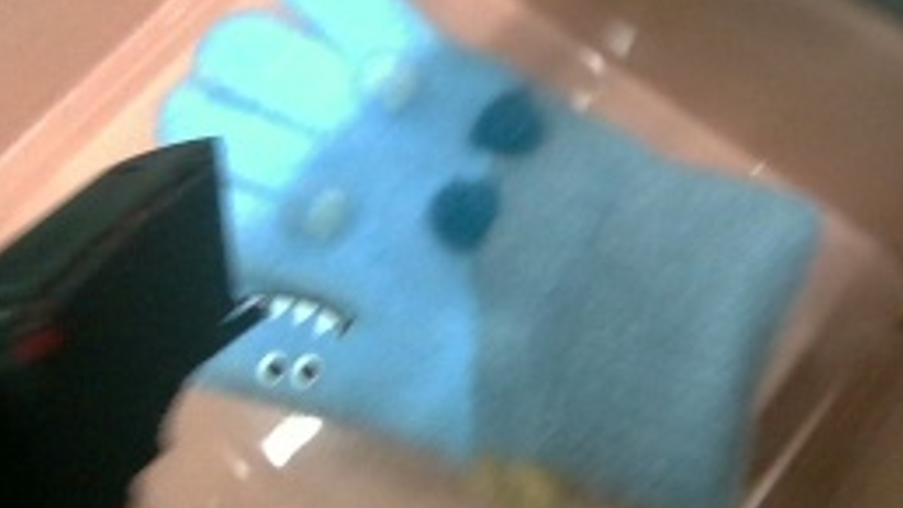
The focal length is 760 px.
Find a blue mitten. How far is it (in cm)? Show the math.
Location: (526, 285)
Edges: (406, 441), (521, 80)
Apparent span = √((521 − 406)² + (441 − 80)²) = 379 px
True span ≈ 7.1 cm
Depth = focal length × true span ÷ apparent span = 760 × 7.1 ÷ 379 = 14.2 cm
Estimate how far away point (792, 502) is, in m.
0.173
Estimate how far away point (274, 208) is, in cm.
14.9
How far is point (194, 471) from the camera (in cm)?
19.3
